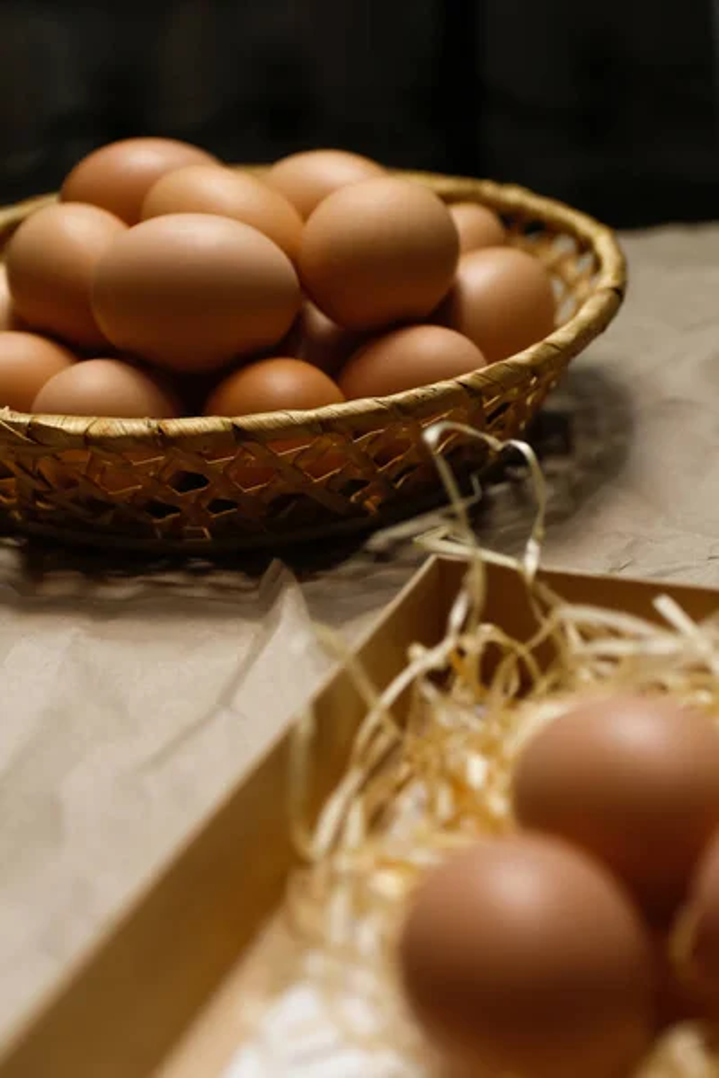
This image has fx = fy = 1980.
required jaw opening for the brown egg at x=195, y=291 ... 43 millimeters
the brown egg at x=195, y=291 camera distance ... 537 millimeters
